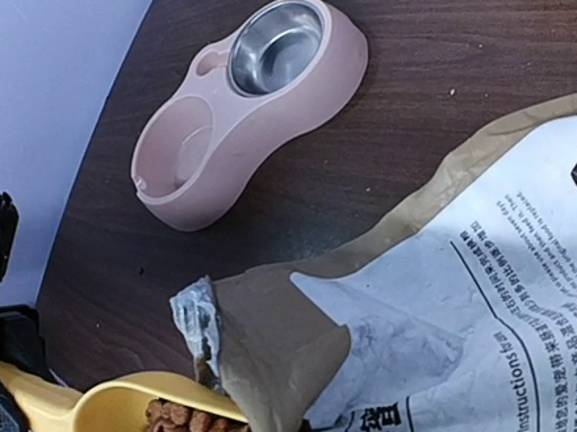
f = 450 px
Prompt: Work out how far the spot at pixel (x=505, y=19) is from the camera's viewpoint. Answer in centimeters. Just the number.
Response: 34.5

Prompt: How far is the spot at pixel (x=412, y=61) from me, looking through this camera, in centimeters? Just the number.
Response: 39.0

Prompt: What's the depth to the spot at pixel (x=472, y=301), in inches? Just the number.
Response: 5.2

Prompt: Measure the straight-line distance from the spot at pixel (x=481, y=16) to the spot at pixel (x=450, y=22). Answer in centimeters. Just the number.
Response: 3.2

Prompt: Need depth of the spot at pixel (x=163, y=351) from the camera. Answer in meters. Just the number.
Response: 0.451

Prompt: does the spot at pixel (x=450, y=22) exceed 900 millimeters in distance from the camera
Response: Nope

